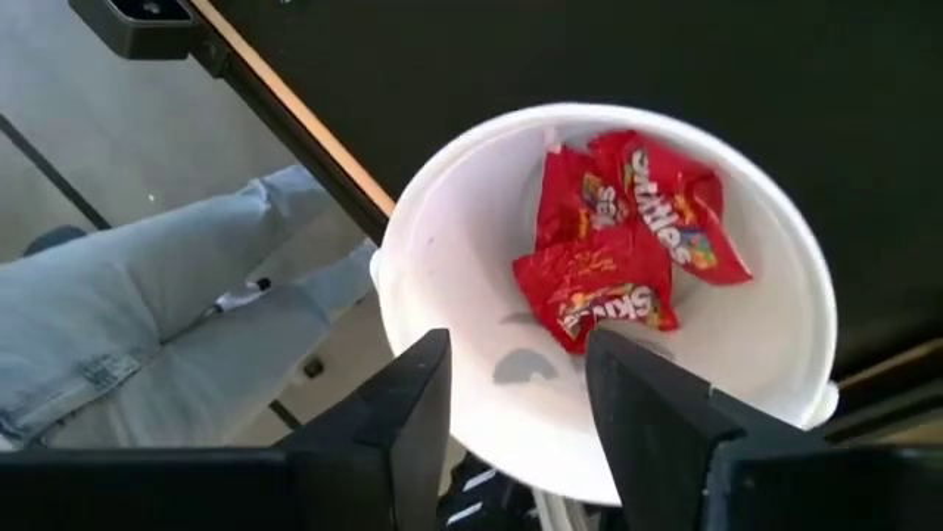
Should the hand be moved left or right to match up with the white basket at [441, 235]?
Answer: left
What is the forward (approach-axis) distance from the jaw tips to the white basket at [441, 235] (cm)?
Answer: Roughly 10.0 cm.
